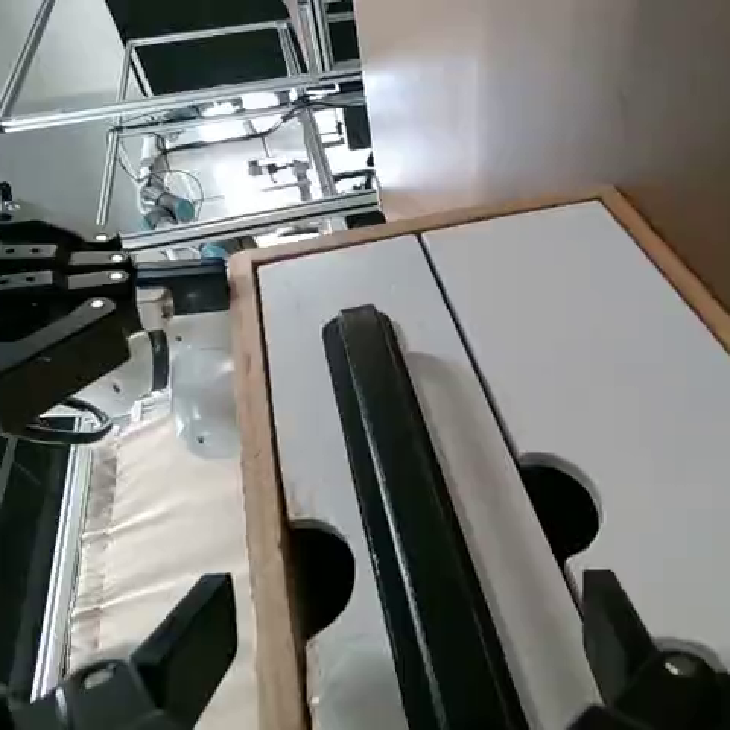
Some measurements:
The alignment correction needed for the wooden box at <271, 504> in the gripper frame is 5.1 cm left and 0.4 cm up.
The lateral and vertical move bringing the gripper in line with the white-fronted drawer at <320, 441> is 3.7 cm left and 2.1 cm up.
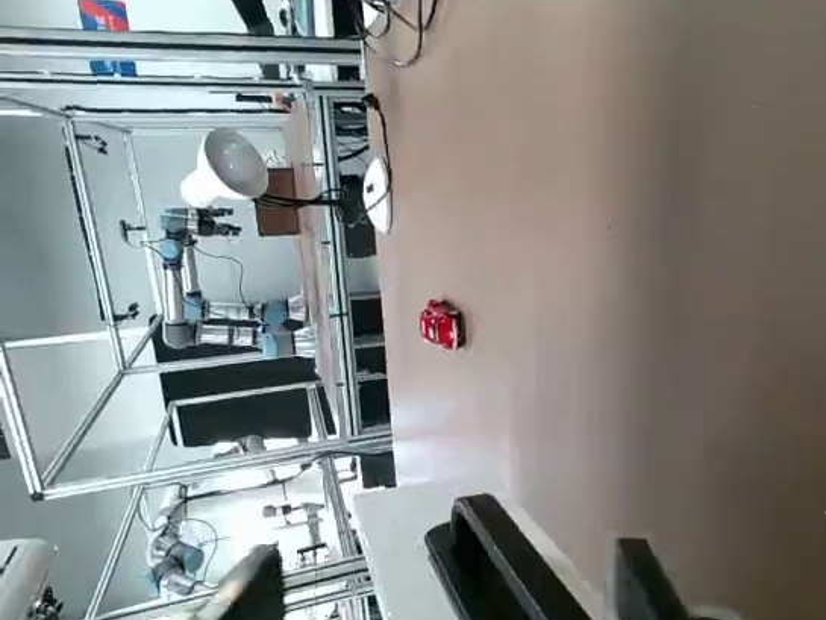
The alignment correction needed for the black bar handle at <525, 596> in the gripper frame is 2.0 cm right and 2.5 cm down.
